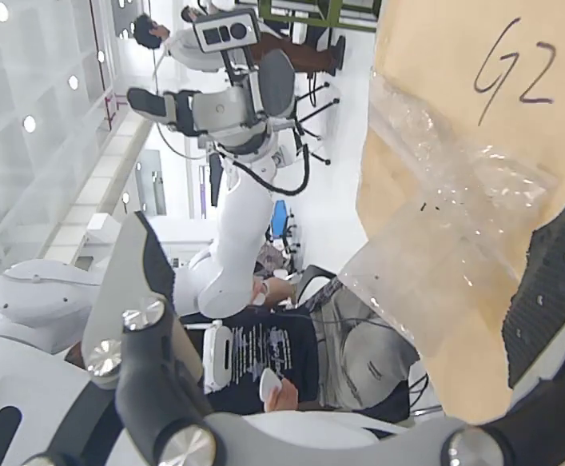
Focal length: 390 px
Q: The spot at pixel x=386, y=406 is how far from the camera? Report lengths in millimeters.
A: approximately 1018 mm
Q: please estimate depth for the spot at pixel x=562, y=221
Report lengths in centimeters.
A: approximately 7.7 cm
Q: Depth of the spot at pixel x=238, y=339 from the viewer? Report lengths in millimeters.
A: approximately 1074 mm
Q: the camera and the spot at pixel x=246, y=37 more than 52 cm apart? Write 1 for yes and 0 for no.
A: 0
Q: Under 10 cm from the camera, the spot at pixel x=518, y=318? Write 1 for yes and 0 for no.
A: 1
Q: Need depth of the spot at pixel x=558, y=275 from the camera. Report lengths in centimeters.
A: approximately 7.1 cm
